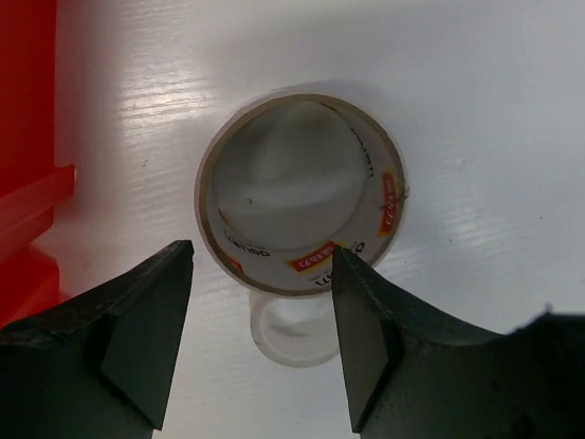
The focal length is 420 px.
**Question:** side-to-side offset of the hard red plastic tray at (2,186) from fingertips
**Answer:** left: 3.3 inches

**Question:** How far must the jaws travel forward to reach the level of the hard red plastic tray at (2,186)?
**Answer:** 0.3 inches

